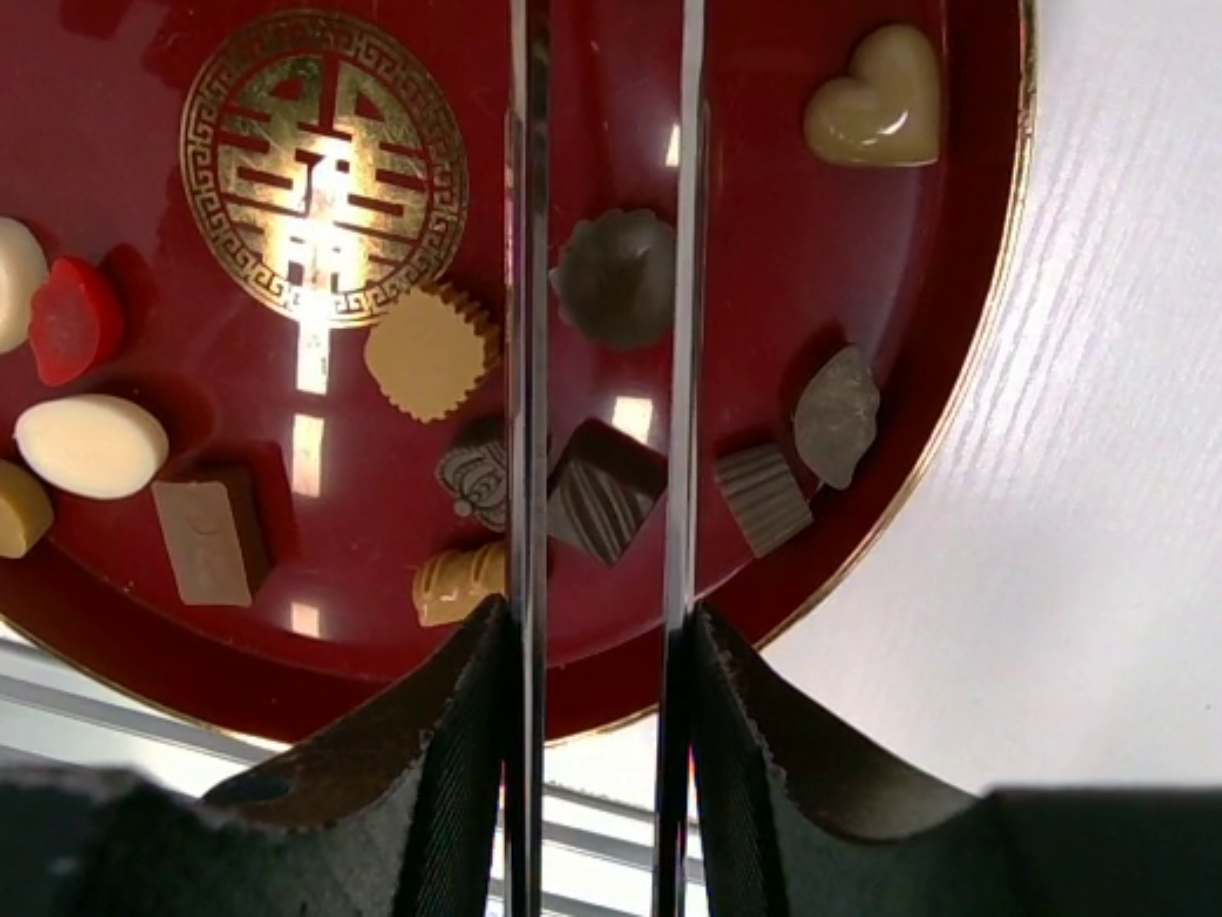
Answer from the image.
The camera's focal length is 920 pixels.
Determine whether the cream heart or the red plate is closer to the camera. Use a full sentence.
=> Comparing how far the cream heart and the red plate are from the camera, the nearer is the cream heart.
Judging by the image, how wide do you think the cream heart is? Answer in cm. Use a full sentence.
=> The span of the cream heart from edge to edge is 2.4 centimetres.
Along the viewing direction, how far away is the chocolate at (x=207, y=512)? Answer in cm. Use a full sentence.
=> In this image, the depth of the chocolate at (x=207, y=512) is roughly 23.5 centimetres.
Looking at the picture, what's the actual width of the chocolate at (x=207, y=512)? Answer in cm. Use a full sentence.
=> The span of the chocolate at (x=207, y=512) from edge to edge is 2.4 centimetres.
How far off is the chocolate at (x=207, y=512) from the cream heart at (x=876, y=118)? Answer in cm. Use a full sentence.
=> The chocolate at (x=207, y=512) lies at a distance from the cream heart at (x=876, y=118) of about 18.4 centimetres.
